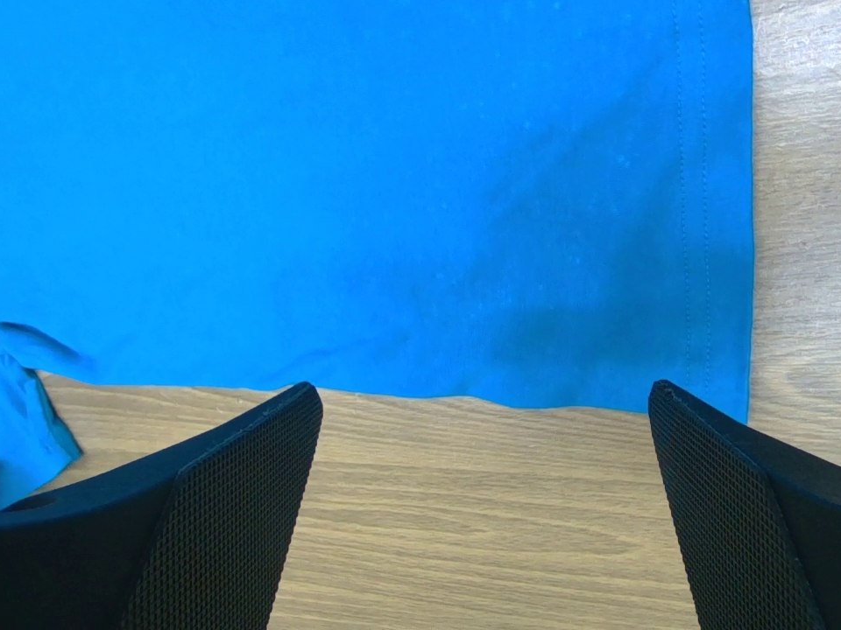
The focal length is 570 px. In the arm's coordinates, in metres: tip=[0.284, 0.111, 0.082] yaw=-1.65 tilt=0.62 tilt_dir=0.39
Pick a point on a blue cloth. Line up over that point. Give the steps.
Blue cloth: at (398, 198)
Going straight down, the gripper lands at: (550, 315)
Error right in the image ≈ -0.058 m
Error up in the image ≈ 0.042 m
Image right, in the arm's axes = (cos(yaw), sin(yaw)) = (cos(-1.65), sin(-1.65)) = (-0.079, -0.997)
Image up, in the arm's axes = (-sin(yaw), cos(yaw)) = (0.997, -0.079)
Move = error right * image right + error up * image up = -0.058 * (-0.079, -0.997) + 0.042 * (0.997, -0.079) = (0.046, 0.055) m
Goal = tip + move = (0.284, 0.111) + (0.046, 0.055) = (0.330, 0.166) m
Length of the move = sqrt(0.046^2 + 0.055^2) = 0.072 m
Lined up before the move (within 0.02 m)? 0.072 >= 0.02, so no
